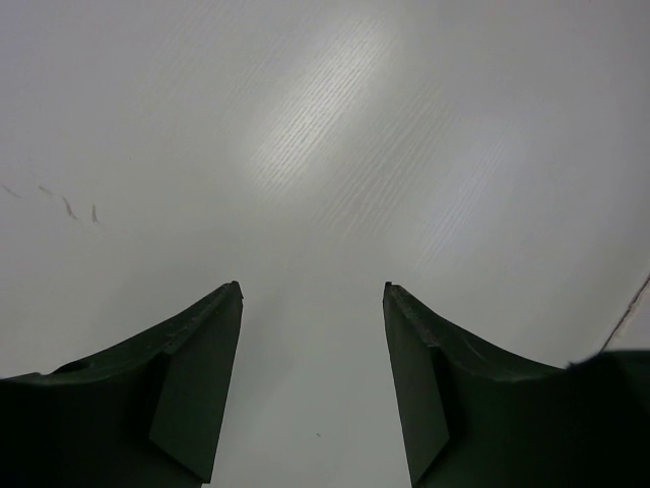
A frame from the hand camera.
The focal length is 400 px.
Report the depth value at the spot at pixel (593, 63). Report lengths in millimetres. Somewhere near 379 millimetres.
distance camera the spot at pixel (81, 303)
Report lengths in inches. Around 11.8 inches.
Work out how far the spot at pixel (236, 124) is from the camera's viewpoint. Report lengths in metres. Estimated at 0.313 metres.
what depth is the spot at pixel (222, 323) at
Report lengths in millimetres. 128 millimetres.
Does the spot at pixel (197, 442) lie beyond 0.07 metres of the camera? Yep
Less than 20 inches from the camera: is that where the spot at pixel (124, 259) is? Yep
